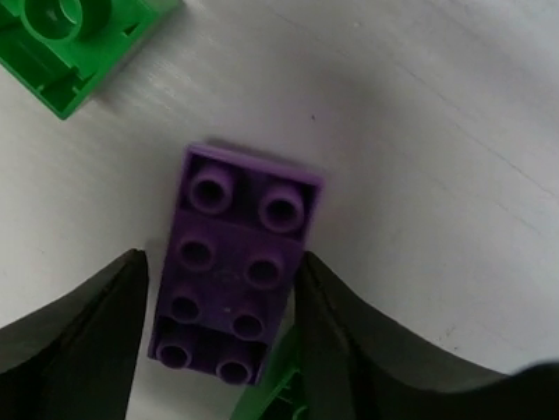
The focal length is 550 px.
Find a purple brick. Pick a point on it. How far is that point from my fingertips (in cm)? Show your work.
Where the fingertips would meet: at (219, 264), depth: about 14.9 cm
Purple brick: at (244, 212), depth: about 12.8 cm
Forward = object depth - fingertip depth = 12.8 - 14.9 = -2.1 cm
Right of the fingertips: about 0.7 cm
Down from the fingertips: about -1.4 cm
Distance = sqrt(forward^2 + right^2 + down^2) = sqrt((-2.1)^2 + 0.7^2 + (-1.4)^2) = 2.6 cm
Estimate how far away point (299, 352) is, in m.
0.140
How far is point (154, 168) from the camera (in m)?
0.143
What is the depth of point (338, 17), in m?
0.121
